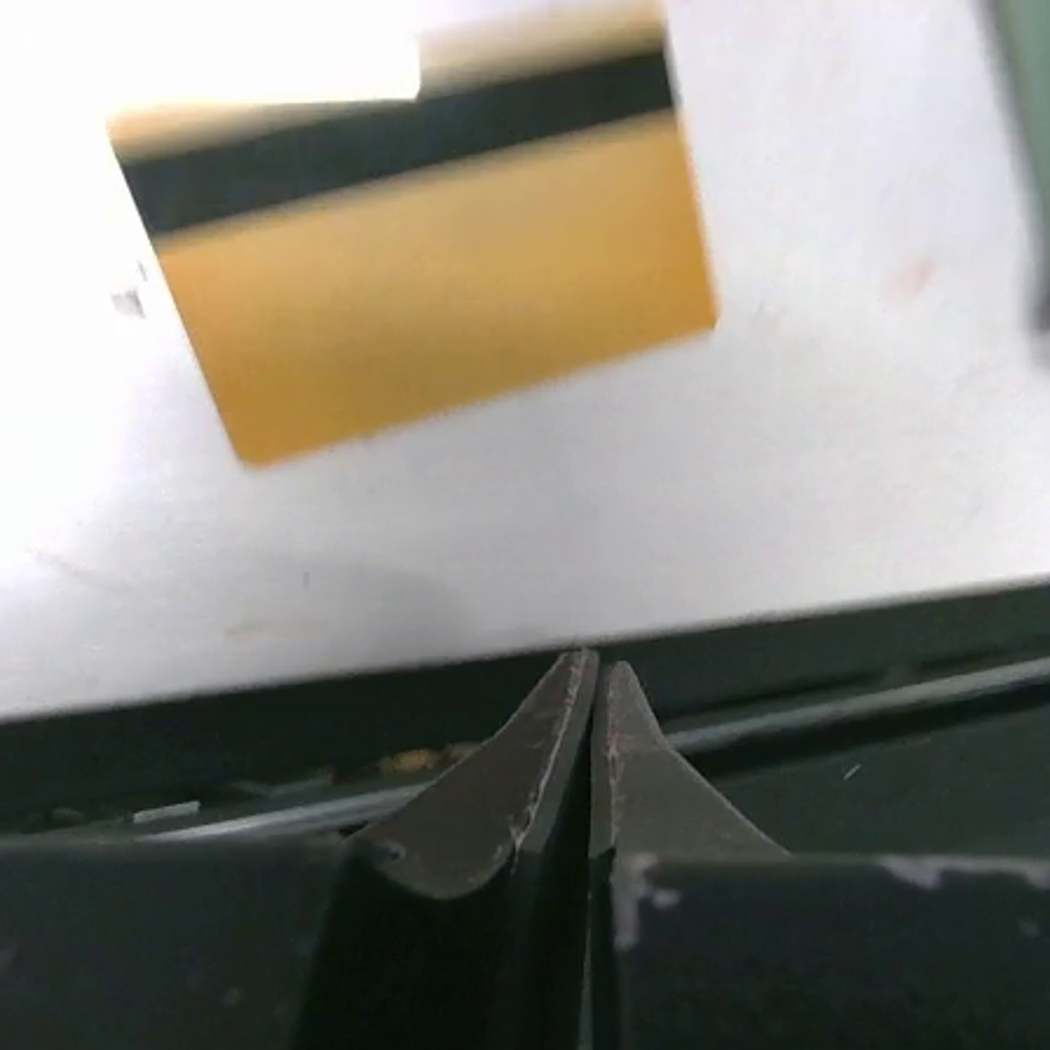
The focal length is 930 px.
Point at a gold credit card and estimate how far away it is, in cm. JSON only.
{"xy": [383, 263], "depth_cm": 14.4}
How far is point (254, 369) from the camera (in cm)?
14.3
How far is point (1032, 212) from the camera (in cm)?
18.1
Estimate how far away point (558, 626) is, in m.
0.17
